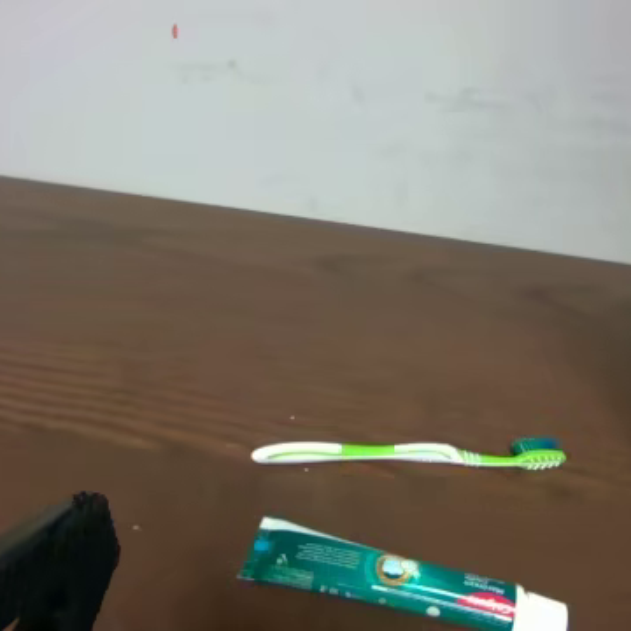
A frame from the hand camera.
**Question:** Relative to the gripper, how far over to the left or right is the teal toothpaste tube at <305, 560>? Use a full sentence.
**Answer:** Seen from the wrist camera, the teal toothpaste tube at <305, 560> is offset from the fingertips by 1.2in left.

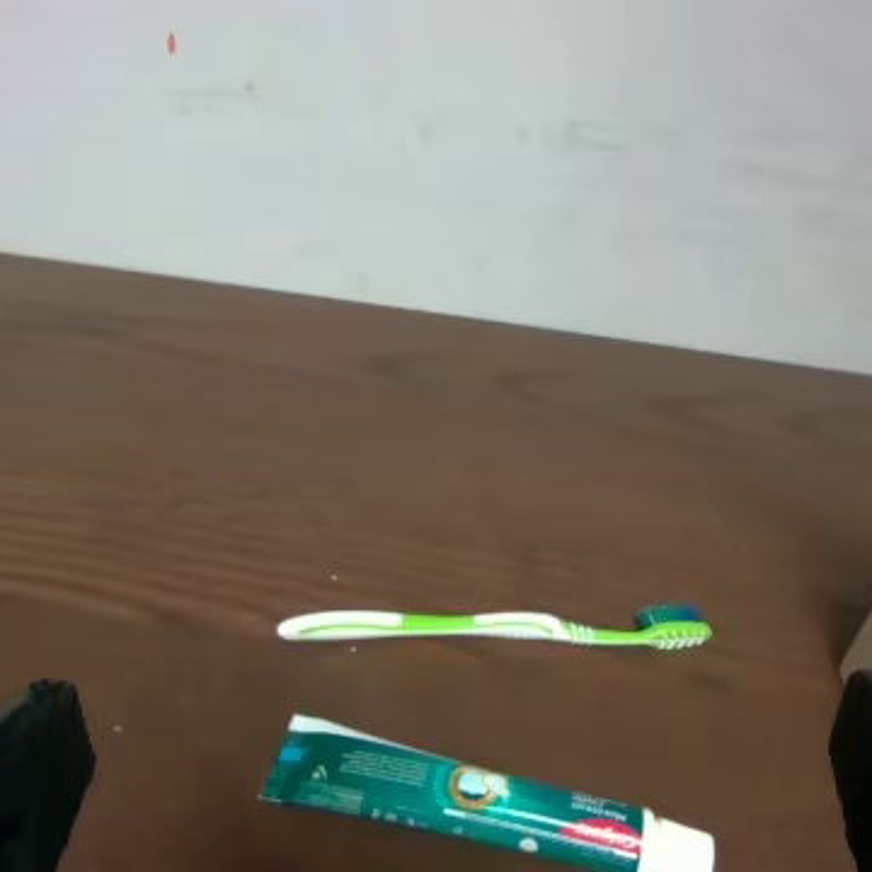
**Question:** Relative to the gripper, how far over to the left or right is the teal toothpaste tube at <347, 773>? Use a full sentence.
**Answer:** Seen from the wrist camera, the teal toothpaste tube at <347, 773> is offset from the fingertips by 1.2in left.

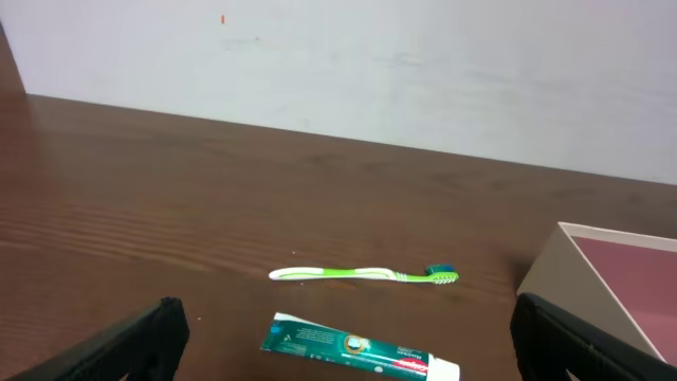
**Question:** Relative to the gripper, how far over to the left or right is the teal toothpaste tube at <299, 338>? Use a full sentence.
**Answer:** Seen from the wrist camera, the teal toothpaste tube at <299, 338> is offset from the fingertips by 1.2in left.

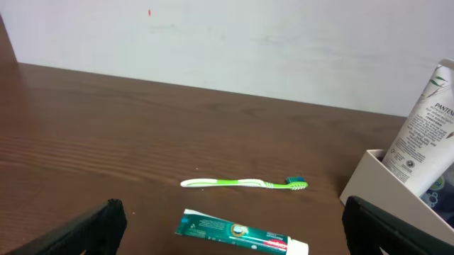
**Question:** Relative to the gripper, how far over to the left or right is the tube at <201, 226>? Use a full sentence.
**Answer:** Seen from the wrist camera, the tube at <201, 226> is offset from the fingertips by 1.2in left.

